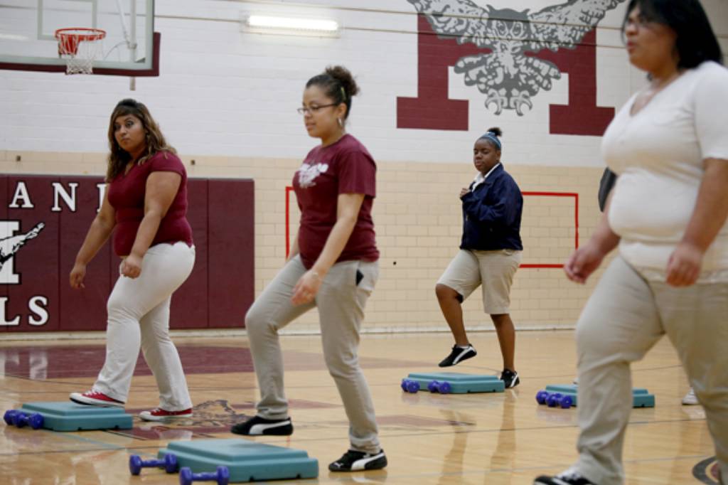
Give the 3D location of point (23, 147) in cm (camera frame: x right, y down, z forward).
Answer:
(-447, -125, 1435)

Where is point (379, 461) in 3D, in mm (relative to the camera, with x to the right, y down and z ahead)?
(67, 960, 4781)

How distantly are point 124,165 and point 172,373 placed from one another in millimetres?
1248

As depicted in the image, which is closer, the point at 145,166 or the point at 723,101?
the point at 723,101

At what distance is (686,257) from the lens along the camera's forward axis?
10.3ft

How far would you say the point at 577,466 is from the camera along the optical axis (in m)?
3.35

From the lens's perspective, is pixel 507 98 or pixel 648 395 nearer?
pixel 648 395

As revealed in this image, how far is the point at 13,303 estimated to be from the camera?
46.8 feet

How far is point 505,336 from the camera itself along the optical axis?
27.7ft

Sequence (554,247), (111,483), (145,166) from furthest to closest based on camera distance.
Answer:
(554,247) > (145,166) > (111,483)

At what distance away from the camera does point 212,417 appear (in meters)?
6.52

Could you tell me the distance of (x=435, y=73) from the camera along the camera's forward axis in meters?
16.4

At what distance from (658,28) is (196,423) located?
385cm

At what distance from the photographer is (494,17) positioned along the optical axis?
665 inches

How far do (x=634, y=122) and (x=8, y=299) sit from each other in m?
12.2

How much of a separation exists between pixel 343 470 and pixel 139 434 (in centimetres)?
157

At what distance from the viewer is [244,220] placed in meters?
15.3

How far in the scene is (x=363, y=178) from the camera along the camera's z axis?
15.1 ft

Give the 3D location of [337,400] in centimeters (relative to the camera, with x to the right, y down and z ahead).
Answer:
(-19, 111, 763)

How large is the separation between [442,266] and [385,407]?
919cm

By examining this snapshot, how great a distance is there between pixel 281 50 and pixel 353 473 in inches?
457

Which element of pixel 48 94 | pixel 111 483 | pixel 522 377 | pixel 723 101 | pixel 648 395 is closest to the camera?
pixel 723 101

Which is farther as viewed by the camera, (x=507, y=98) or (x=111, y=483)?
(x=507, y=98)
